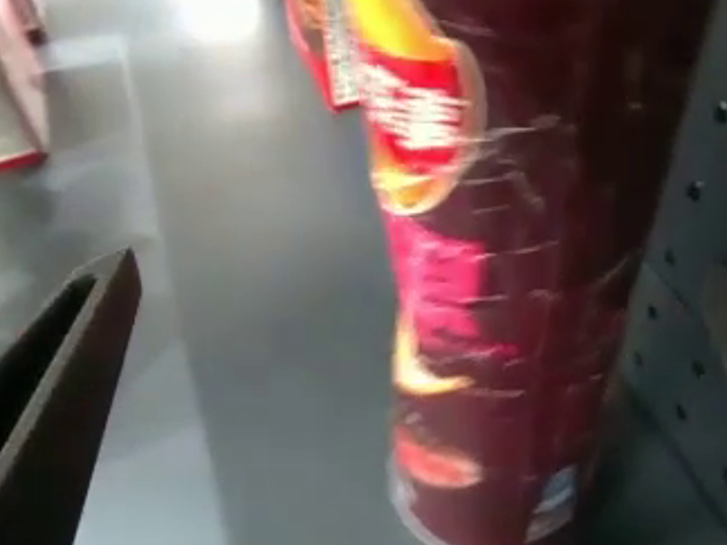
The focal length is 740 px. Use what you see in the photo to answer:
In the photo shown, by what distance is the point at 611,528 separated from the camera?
0.774 ft

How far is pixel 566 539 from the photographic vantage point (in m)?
0.227

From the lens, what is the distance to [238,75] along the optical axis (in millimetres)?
448

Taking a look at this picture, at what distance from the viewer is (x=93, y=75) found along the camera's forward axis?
0.461 m

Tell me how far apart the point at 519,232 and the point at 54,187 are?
0.319 m

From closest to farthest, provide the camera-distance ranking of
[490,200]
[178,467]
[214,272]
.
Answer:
[490,200], [178,467], [214,272]

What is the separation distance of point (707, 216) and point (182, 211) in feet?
0.814

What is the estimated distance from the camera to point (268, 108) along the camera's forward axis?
1.380 ft

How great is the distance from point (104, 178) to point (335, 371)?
7.10 inches

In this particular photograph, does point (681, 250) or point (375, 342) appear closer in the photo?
point (681, 250)

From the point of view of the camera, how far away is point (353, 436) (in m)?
0.271

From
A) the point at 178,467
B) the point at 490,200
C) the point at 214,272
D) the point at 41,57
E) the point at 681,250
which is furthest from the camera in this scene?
the point at 41,57

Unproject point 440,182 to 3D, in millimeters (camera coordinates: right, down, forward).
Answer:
(13, -15, 126)

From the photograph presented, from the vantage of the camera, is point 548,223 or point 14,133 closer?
point 548,223

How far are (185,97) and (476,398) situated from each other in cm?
32.7

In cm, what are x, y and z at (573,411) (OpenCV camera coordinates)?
(5.0, 3.3, 17.1)

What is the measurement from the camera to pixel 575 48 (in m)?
0.103

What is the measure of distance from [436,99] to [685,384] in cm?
15.9

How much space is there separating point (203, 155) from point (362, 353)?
160 millimetres

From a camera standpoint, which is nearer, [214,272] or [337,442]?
[337,442]

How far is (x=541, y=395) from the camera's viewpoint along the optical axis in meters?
0.162

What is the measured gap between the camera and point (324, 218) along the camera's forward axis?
352mm

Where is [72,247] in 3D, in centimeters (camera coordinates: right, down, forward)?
(-13.8, -1.2, 35.1)
